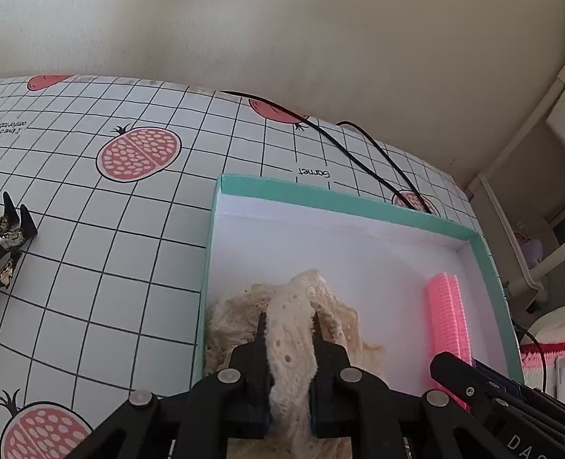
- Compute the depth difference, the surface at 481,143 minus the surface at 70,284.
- About 24.6 centimetres.
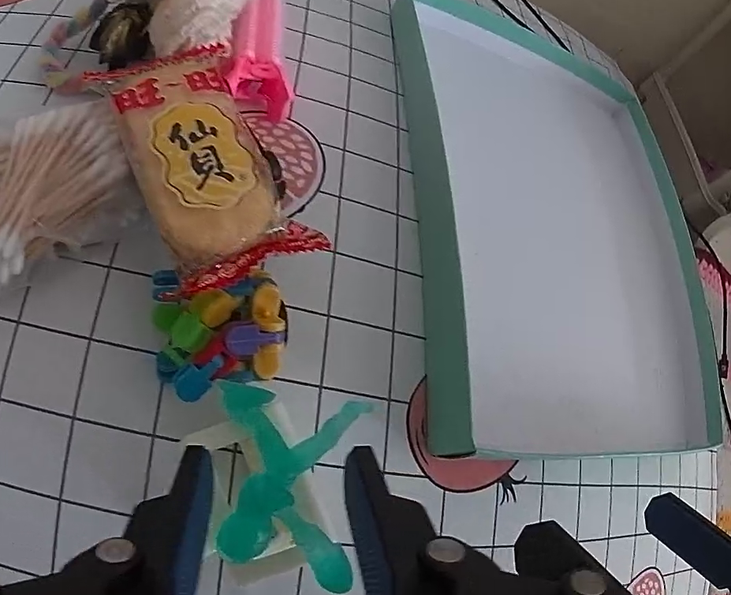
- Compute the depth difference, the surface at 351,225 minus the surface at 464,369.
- About 4.1 centimetres.
